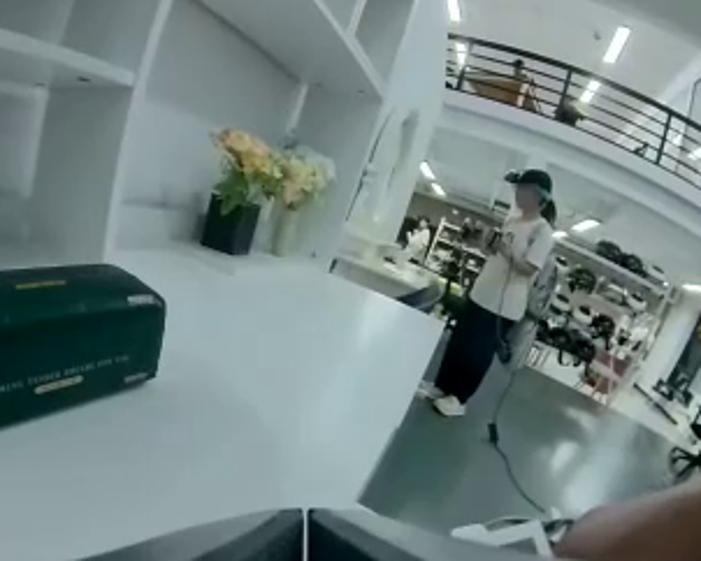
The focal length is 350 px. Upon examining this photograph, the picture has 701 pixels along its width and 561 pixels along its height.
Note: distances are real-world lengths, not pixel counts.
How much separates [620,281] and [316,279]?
4.722 meters

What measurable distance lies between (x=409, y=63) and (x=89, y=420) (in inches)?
79.03

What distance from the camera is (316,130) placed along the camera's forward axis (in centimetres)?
101.9

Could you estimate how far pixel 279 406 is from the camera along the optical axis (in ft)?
0.935

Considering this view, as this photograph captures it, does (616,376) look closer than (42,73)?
No

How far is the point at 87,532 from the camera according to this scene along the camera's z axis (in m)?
0.113

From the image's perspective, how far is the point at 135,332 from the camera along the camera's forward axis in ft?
0.700

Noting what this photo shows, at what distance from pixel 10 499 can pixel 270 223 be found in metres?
0.872

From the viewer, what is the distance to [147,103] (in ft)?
1.886

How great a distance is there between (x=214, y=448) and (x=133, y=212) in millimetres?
576

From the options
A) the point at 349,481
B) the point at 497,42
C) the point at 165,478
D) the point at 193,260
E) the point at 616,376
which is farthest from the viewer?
the point at 497,42

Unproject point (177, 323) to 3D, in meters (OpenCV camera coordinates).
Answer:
(-0.195, 0.046, 0.365)

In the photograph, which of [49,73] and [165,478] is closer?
[165,478]

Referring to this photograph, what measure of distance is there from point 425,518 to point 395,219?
1999mm

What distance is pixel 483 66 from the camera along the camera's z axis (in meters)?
4.571

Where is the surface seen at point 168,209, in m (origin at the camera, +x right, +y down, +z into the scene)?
(-0.383, -0.161, 0.689)

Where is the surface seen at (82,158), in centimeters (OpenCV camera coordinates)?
(-31.9, -16.1, 35.1)

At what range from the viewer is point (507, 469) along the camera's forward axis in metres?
1.948

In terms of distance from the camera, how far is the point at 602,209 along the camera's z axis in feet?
15.038

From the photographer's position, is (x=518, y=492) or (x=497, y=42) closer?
(x=518, y=492)

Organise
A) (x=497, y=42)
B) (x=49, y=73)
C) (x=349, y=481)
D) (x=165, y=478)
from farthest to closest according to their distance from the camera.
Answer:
(x=497, y=42) → (x=49, y=73) → (x=349, y=481) → (x=165, y=478)

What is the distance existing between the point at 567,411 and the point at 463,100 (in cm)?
387.3

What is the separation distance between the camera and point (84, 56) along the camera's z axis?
261 millimetres
